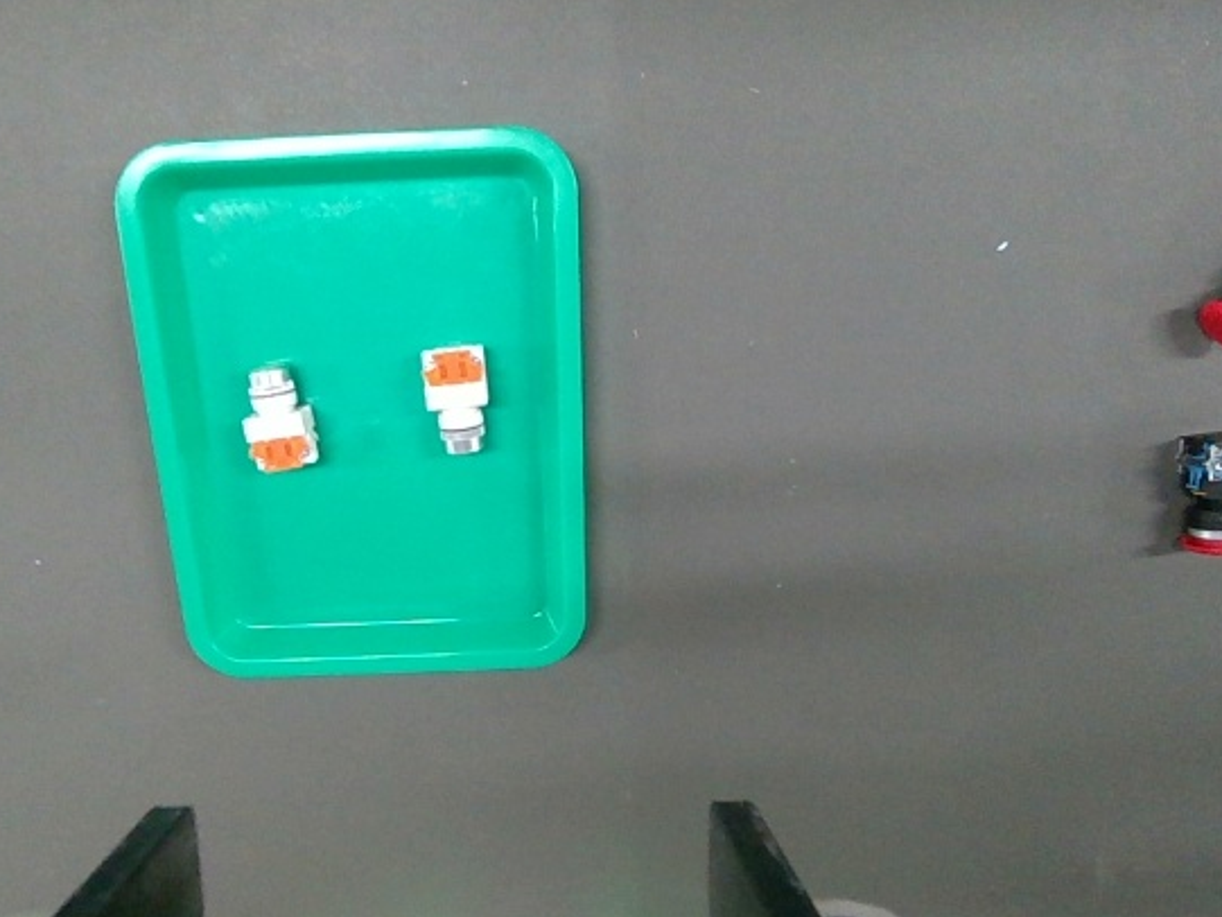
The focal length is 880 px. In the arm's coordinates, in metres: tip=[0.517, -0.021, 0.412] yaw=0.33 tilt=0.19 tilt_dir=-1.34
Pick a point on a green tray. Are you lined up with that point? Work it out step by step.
Green tray: pixel (328, 260)
Spot straight below the gripper: (508, 450)
Gap right in the image ≈ -0.108 m
Gap up in the image ≈ 0.119 m
Image right, in the arm's axes = (cos(yaw), sin(yaw)) = (cos(0.33), sin(0.33)) = (0.946, 0.324)
Image up, in the arm's axes = (-sin(yaw), cos(yaw)) = (-0.324, 0.946)
Move = gap right * image right + gap up * image up = -0.108 * (0.946, 0.324) + 0.119 * (-0.324, 0.946) = (-0.141, 0.078) m
Target = tip + move = (0.517, -0.021) + (-0.141, 0.078) = (0.376, 0.057) m
Distance to move = sqrt((-0.141)^2 + 0.078^2) = 0.161 m
Lined up (within 0.02 m)? 0.161 >= 0.02, so no
